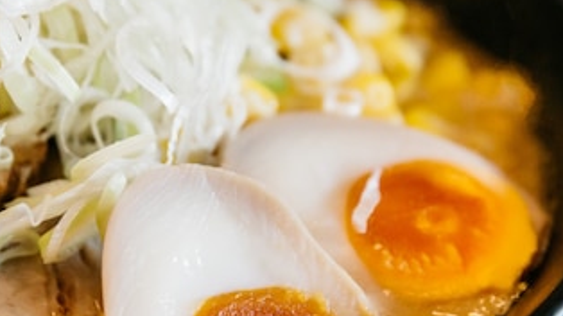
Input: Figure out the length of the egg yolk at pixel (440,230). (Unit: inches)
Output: Approx. 1.3 inches.
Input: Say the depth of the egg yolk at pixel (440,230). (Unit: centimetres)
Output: Approx. 25.6 centimetres.
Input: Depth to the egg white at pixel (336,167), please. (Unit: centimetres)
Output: Approx. 26.5 centimetres.
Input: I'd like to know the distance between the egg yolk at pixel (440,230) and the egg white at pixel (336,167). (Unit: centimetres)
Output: Approx. 2.2 centimetres.
